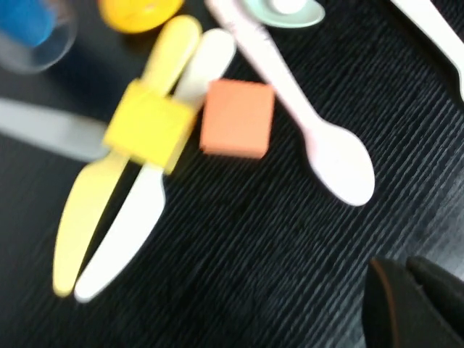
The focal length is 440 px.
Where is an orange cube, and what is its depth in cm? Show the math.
Pixel: (237, 118)
Opposite edges: (202, 115), (271, 122)
Apparent span = sqrt((271 - 202)**2 + (122 - 115)**2) = 69 px
Physical span ~ 3.9 cm
Depth = focal length * physical span / apparent span = 440 * 3.9 / 69 = 24.9 cm
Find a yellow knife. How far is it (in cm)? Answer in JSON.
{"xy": [109, 175], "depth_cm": 28.0}
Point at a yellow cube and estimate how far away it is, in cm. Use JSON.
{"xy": [150, 125], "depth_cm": 24.9}
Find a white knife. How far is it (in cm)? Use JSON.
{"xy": [141, 195], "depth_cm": 27.5}
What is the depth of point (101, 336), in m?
0.272
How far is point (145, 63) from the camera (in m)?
0.284
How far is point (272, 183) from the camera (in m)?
0.272
